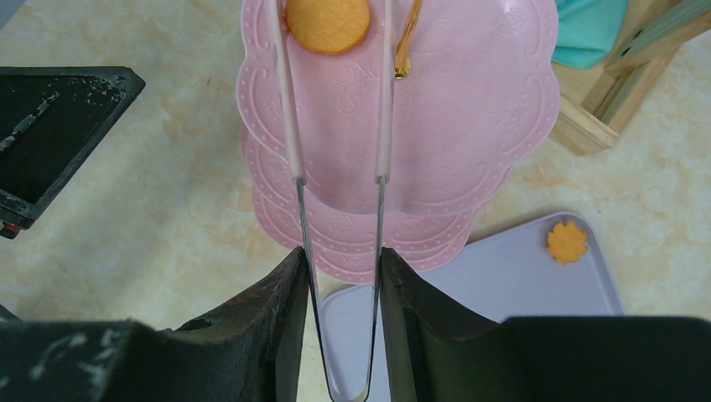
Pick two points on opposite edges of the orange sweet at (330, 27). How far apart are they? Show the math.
True size ~ 3.9 cm
Endpoints: (288, 27), (368, 27)
Apparent size = 368 - 288 = 80 px
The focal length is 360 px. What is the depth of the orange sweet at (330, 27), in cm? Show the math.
Depth = focal length * true size / apparent size = 360 * 3.9 / 80 = 17.6 cm
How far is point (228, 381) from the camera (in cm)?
5.3
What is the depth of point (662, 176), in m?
0.392
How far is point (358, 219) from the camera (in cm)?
27.1
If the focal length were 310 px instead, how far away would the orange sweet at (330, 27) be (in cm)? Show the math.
Depth = focal length * true size / apparent size = 310 * 3.9 / 80 = 15.1 cm
